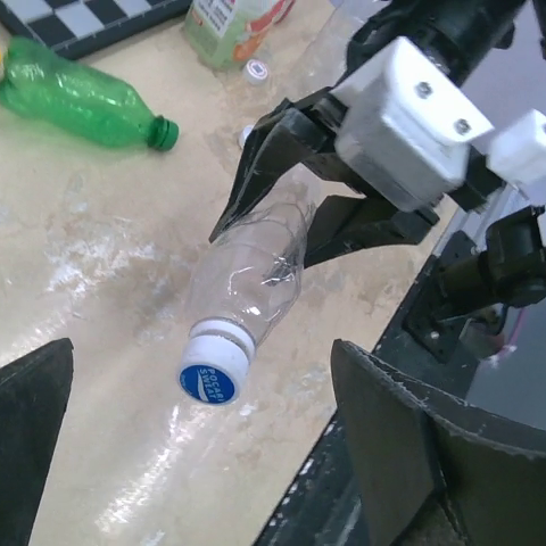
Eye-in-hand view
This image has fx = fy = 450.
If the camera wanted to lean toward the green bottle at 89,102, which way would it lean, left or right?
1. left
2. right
1. left
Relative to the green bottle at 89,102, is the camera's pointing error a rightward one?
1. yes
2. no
1. yes
